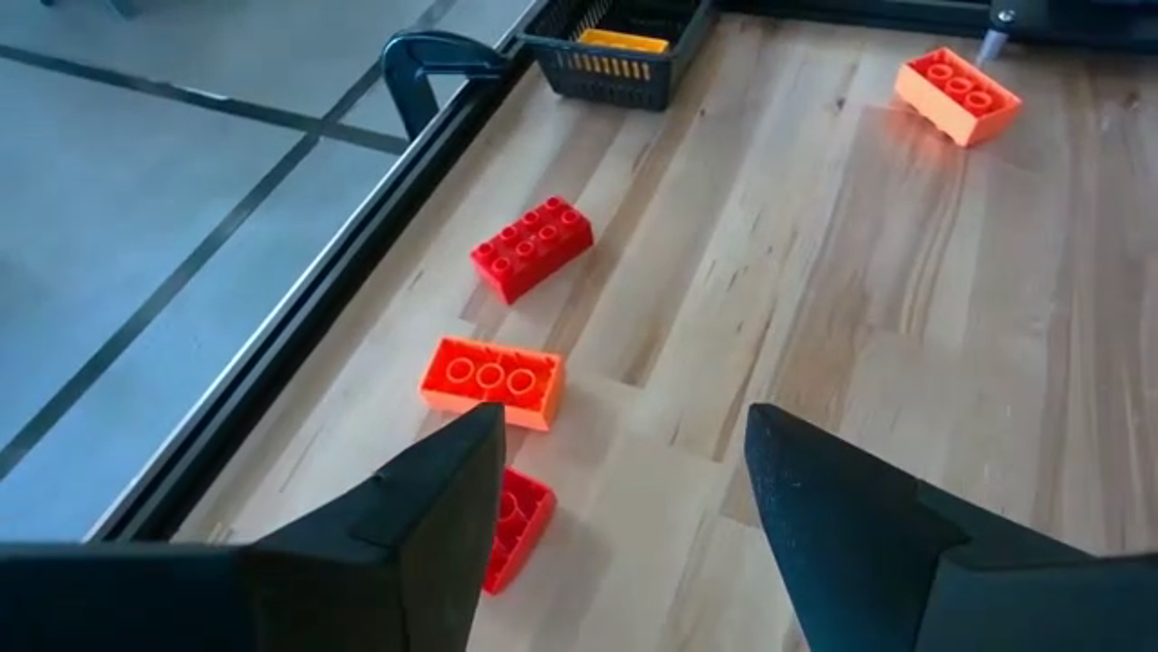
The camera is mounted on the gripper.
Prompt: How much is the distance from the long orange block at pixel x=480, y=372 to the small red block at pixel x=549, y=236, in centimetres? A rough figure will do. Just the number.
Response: 9

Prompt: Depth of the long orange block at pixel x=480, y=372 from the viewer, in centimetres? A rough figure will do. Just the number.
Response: 28

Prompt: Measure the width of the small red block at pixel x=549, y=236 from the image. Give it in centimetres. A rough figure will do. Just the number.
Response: 4

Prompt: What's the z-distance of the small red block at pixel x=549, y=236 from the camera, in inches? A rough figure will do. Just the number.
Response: 13

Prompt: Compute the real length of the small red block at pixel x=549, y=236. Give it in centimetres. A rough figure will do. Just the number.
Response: 6

